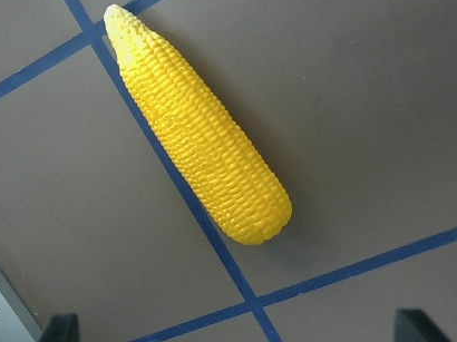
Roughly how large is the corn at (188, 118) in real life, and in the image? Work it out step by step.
Actual span ≈ 18.1 cm
Opposite edges: (110, 6), (271, 236)
Span in the image = √((271 − 110)² + (236 − 6)²) = 281 px
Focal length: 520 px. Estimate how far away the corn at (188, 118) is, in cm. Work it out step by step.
Distance = focal length × actual span / span in the image = 520 × 18.1 / 281 = 33.5 cm
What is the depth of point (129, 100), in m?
0.372
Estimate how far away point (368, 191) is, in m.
0.356
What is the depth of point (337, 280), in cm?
38.2
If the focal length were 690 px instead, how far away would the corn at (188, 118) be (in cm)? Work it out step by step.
Distance = focal length × actual span / span in the image = 690 × 18.1 / 281 = 44.4 cm
